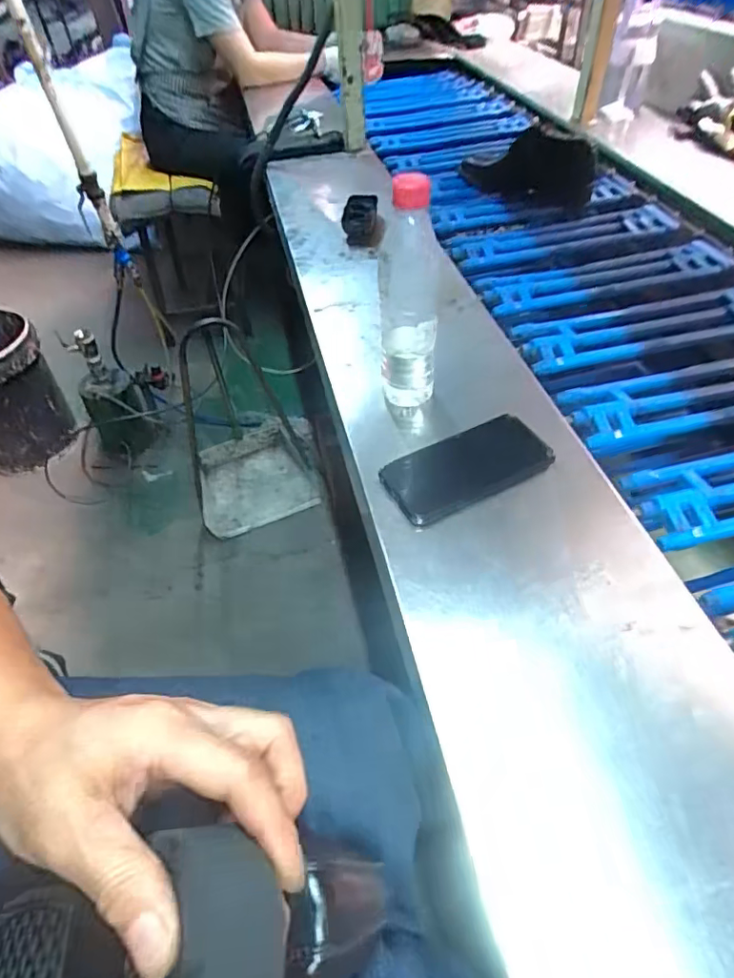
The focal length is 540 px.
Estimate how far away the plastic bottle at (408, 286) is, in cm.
55.7
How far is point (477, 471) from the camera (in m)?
0.54
